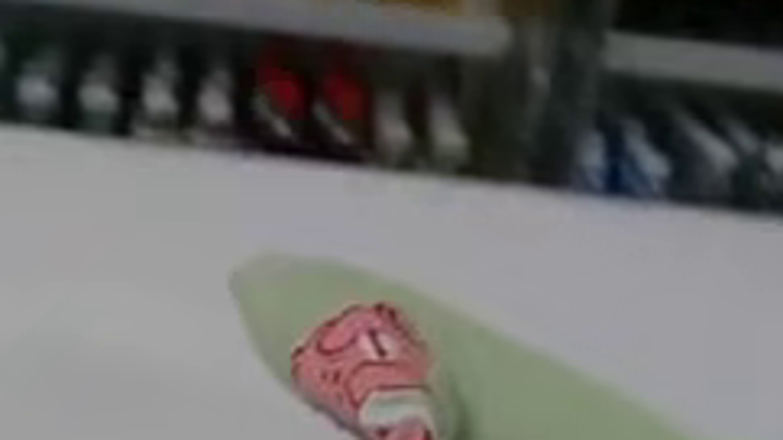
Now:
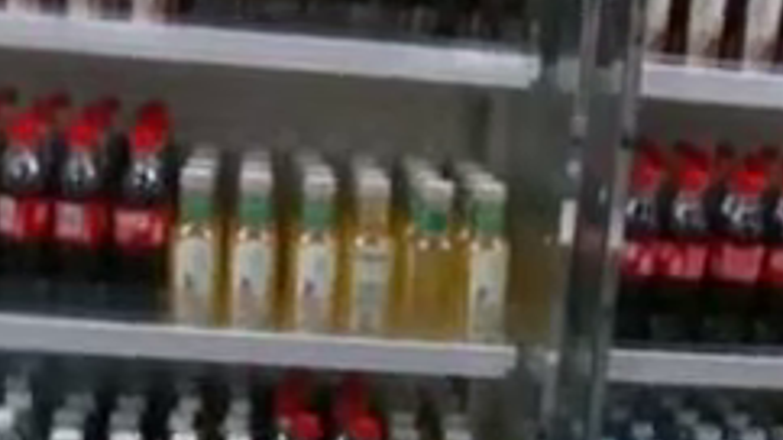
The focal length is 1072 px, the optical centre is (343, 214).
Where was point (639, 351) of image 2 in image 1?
[640, 40]
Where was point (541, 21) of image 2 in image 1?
out of view
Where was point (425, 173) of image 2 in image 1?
out of view
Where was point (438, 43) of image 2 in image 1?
out of view
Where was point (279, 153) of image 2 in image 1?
out of view
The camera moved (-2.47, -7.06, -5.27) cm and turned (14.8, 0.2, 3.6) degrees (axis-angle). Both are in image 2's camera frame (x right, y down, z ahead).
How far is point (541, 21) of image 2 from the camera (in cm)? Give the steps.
Same point in image 1: out of view, so can't triangulate
Depth ≈ 129.9 cm
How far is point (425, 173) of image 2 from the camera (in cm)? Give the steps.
Same point in image 1: out of view, so can't triangulate
Depth ≈ 138.7 cm
